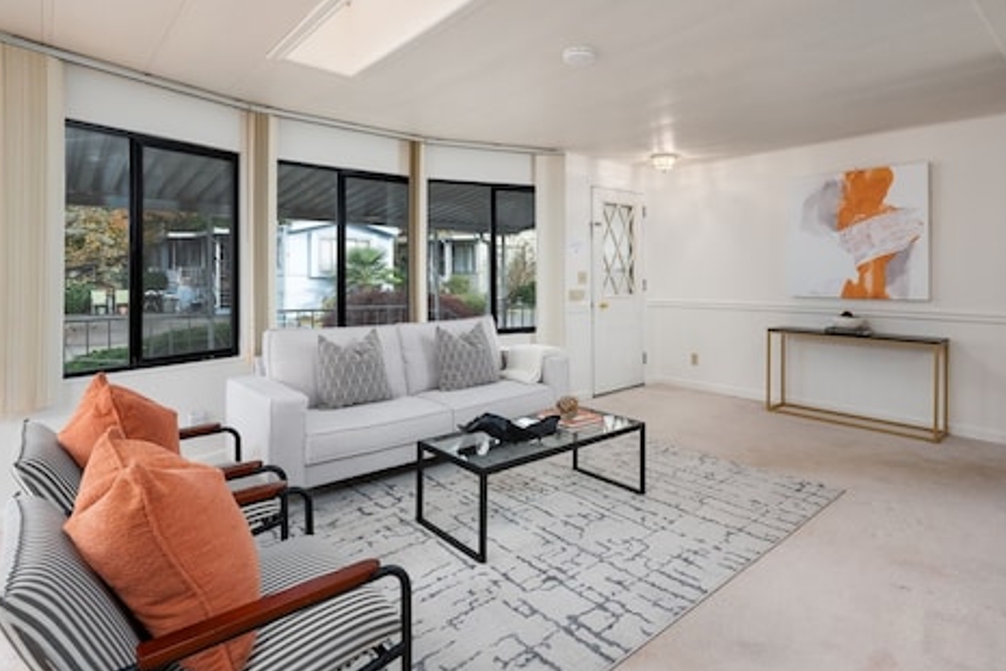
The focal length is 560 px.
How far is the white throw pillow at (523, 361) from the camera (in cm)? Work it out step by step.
Opposite edges: (501, 362), (544, 362)
Actual size ≈ 32.3 cm
Size in pixels = 544 - 501 = 43 px
Depth = focal length * actual size / size in pixels = 560 * 32.3 / 43 = 420.7 cm
